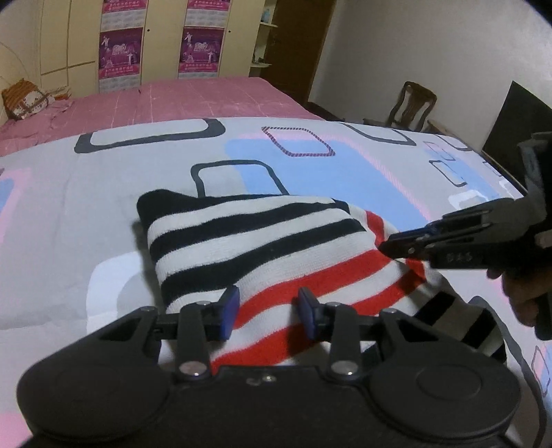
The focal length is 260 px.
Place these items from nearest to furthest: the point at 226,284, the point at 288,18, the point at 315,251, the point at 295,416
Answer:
the point at 295,416 → the point at 226,284 → the point at 315,251 → the point at 288,18

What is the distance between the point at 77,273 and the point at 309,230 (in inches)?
7.55

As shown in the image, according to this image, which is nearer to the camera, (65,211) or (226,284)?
(226,284)

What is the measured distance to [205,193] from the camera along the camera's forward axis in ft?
0.867

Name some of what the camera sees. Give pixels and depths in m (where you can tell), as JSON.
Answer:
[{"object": "knitted sweater", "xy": [259, 248], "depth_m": 0.178}, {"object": "dark screen", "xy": [517, 120]}, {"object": "pink sheet", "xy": [193, 100], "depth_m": 1.194}, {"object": "patterned bedspread", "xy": [117, 186], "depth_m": 0.244}, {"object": "wooden chair", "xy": [410, 107], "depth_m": 2.134}]

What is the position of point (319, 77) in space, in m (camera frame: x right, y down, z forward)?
(0.614, -2.082, 3.185)

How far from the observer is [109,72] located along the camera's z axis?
62.13 inches

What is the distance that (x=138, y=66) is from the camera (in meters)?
1.695

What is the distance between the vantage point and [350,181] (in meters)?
0.360

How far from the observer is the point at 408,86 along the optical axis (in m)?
2.096

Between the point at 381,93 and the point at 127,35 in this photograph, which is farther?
the point at 381,93

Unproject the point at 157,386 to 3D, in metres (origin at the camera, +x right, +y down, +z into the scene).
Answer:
(-0.030, 0.041, 0.050)

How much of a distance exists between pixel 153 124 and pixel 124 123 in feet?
2.697

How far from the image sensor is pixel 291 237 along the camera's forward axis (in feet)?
0.632

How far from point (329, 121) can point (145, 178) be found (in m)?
0.448

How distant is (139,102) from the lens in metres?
1.145

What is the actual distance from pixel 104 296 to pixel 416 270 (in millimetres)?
250

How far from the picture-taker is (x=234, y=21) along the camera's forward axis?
1.812 meters
